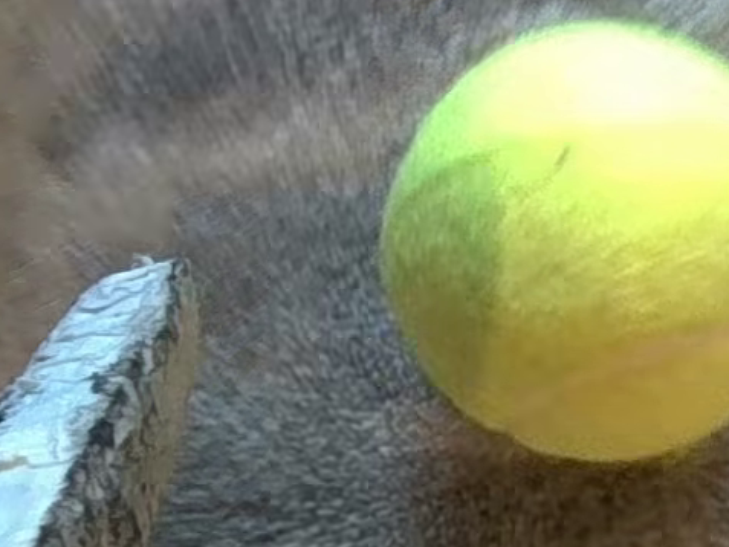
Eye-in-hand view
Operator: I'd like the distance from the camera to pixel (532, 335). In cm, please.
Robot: 14.7 cm
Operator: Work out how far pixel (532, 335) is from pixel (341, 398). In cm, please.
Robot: 7.3 cm
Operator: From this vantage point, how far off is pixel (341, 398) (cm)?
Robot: 21.1 cm
